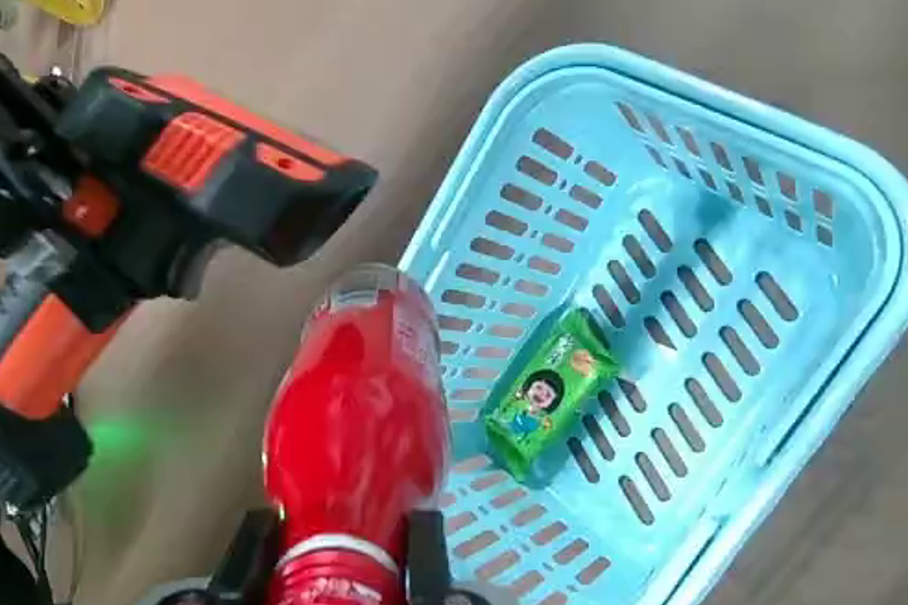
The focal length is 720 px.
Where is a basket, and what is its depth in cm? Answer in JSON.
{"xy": [827, 200], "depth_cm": 34.6}
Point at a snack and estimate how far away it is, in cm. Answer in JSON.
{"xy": [549, 397], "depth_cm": 52.9}
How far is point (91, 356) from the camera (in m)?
0.306
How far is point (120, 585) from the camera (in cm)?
86.2
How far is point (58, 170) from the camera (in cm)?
27.3
